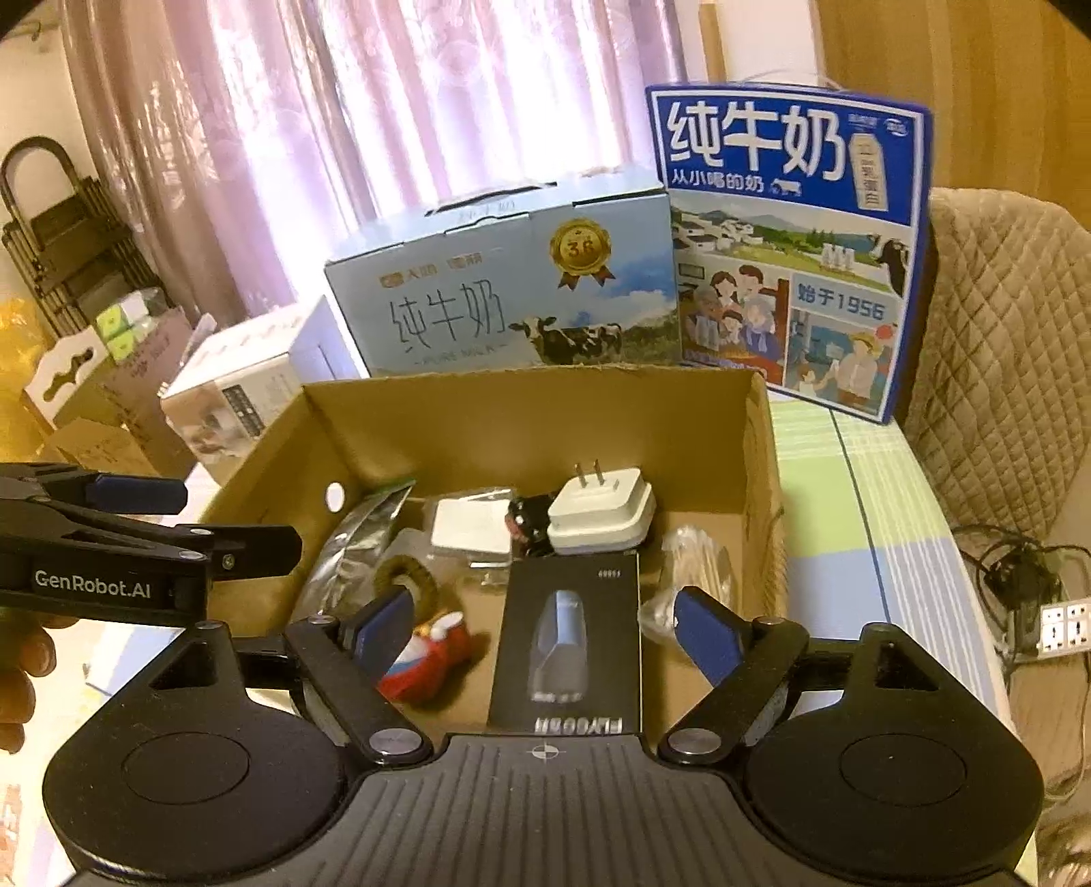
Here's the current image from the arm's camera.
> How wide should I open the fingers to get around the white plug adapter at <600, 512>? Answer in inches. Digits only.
2.6
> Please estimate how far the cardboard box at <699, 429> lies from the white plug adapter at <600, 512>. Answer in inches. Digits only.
3.1
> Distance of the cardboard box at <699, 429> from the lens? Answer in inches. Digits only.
11.9
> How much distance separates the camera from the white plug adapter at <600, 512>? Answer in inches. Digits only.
12.0
